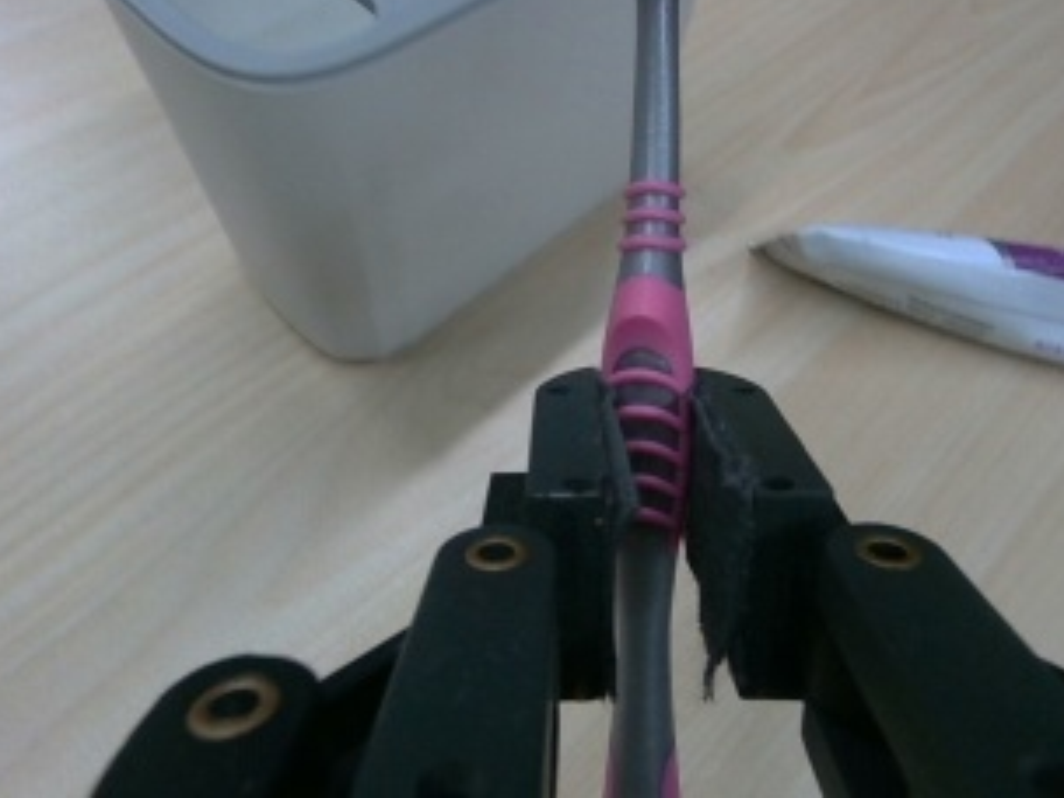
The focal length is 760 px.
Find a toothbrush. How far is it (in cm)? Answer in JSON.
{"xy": [649, 337], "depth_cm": 10.0}
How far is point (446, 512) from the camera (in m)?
0.214
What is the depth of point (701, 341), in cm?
25.2
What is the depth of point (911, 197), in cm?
29.7
